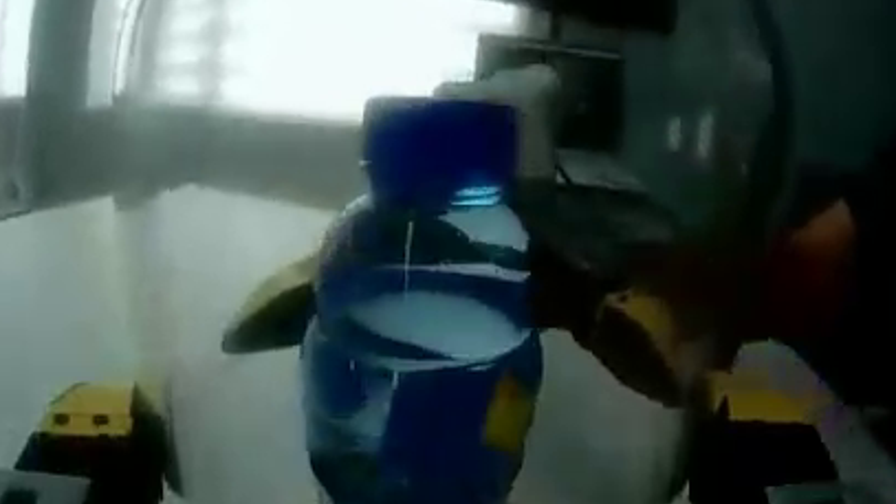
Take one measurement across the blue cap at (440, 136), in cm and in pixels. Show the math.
Actual span ≈ 2.2 cm
Edges: (440, 100), (440, 199)
Span in the image = 199 − 100 = 99 px
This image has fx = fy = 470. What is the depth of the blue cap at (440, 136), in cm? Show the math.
Distance from the camera = focal length × actual span / span in the image = 470 × 2.2 / 99 = 10.4 cm
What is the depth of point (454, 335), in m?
0.10
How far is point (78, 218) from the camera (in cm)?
70.4
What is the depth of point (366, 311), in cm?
10.2
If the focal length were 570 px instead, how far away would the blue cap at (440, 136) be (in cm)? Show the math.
Distance from the camera = focal length × actual span / span in the image = 570 × 2.2 / 99 = 12.7 cm
